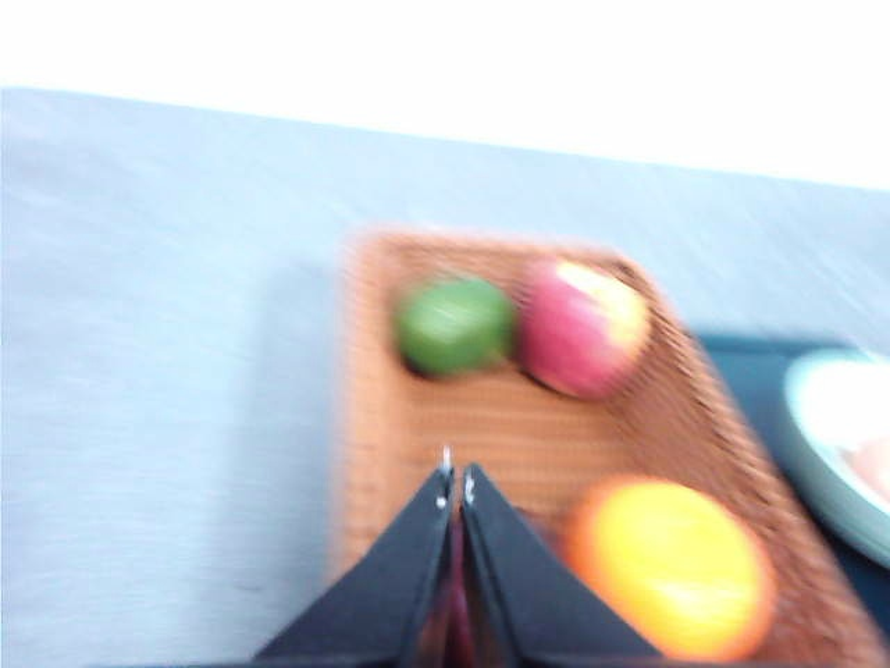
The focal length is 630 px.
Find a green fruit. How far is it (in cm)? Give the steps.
Position in the image: (452, 324)
Edge pixels: (396, 334), (514, 317)
Apparent size = √((514 - 396)² + (334 - 317)²) = 119 px
Real size ≈ 7.1 cm
Distance = focal length · real size / apparent size = 630 · 7.1 / 119 = 37.6 cm
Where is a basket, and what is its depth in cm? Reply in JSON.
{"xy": [515, 433], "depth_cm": 36.0}
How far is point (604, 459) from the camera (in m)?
0.355
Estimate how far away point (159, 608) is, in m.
0.265
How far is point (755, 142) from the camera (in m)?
0.752
